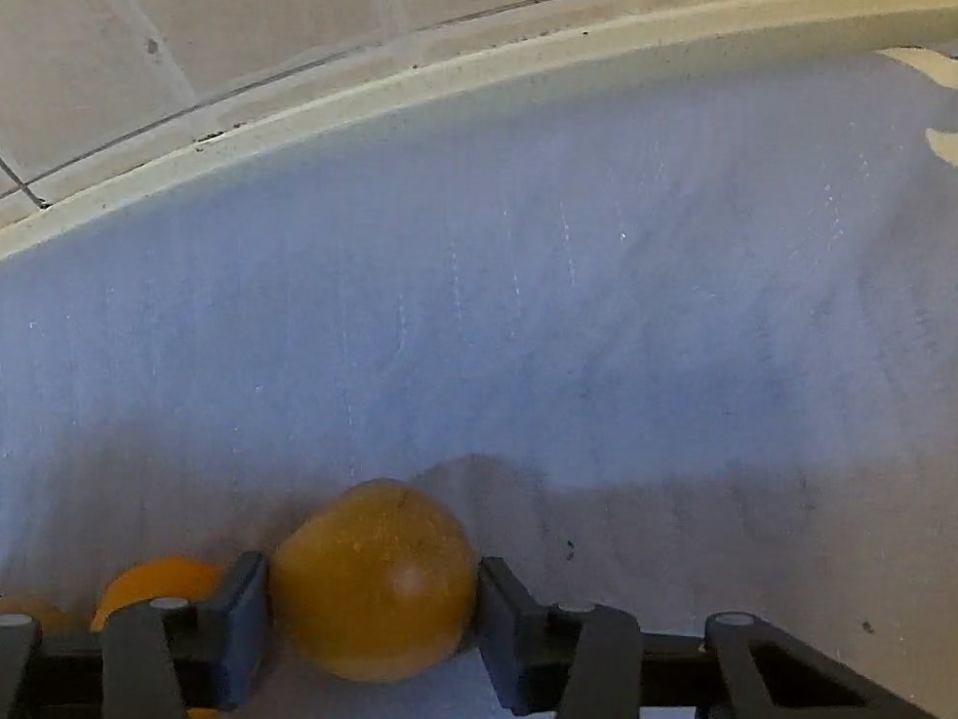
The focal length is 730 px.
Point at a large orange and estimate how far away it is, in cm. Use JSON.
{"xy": [374, 585], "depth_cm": 12.0}
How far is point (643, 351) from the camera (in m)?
0.17
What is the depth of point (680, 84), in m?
0.20
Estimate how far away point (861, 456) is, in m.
0.14
